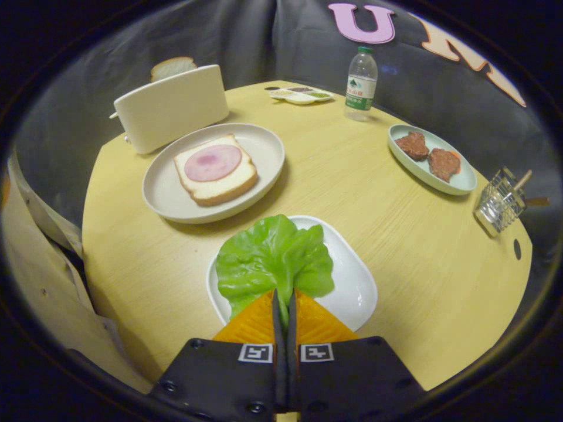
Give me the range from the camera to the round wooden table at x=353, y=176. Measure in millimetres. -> 274 mm
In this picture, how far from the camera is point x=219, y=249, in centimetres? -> 20.1 cm
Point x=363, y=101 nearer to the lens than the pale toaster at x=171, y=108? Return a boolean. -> False
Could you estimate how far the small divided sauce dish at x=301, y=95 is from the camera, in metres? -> 0.451 m
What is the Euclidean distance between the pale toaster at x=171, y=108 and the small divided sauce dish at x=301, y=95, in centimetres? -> 35.6 cm
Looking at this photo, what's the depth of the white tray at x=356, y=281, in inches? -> 6.8 in
